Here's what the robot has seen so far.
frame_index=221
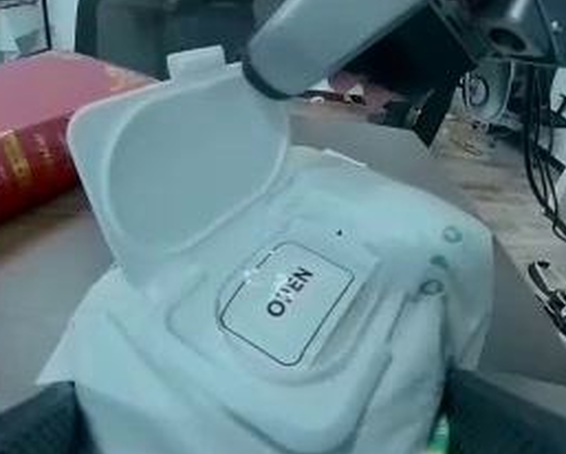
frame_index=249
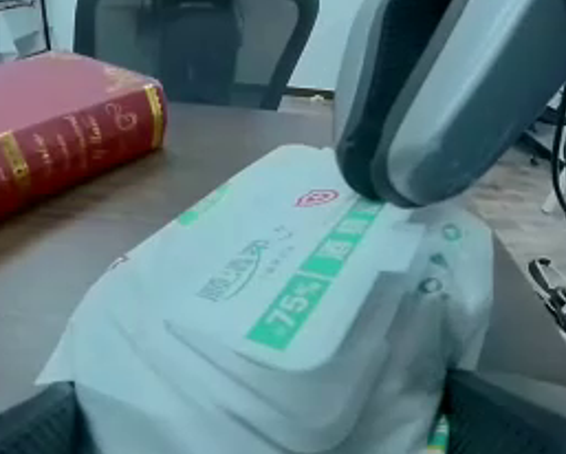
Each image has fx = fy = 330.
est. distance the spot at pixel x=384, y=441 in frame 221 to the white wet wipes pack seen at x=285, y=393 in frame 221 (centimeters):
2.9
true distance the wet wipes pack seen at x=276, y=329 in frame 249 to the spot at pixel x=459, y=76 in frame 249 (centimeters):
8.4
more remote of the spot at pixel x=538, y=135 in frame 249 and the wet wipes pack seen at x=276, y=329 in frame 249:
spot at pixel x=538, y=135 in frame 249
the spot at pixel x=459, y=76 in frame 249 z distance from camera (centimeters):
8.1
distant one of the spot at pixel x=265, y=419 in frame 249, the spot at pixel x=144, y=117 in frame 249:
spot at pixel x=144, y=117 in frame 249
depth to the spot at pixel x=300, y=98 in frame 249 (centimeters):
281.6
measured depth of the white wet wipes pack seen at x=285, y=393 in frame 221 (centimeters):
8.0
